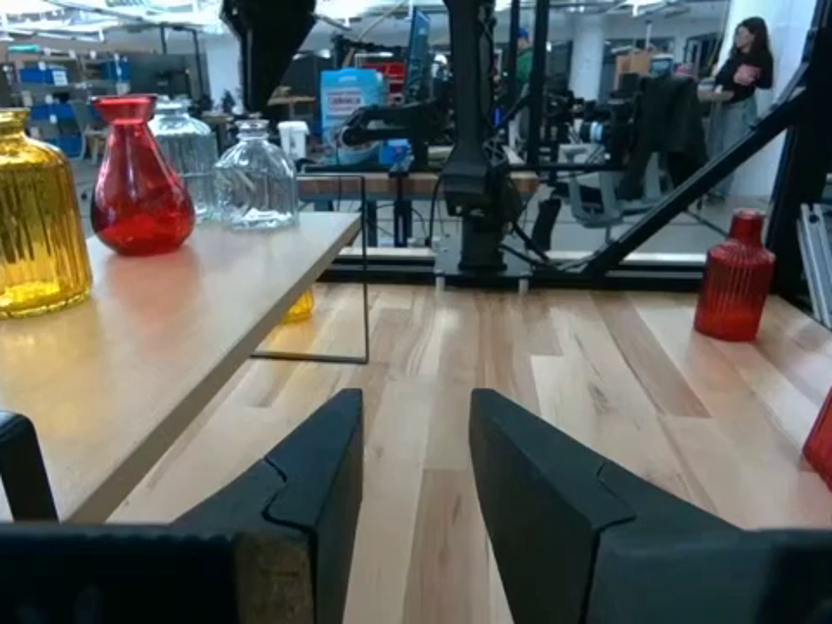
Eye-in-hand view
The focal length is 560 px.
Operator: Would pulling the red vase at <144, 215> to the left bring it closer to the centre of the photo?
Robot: No
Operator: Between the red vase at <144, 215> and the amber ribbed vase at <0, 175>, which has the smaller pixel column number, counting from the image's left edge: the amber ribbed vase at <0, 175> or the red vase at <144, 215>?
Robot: The amber ribbed vase
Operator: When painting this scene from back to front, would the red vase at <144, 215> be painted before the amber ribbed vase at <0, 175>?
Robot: Yes
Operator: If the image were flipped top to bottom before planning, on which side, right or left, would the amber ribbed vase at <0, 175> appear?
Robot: Left
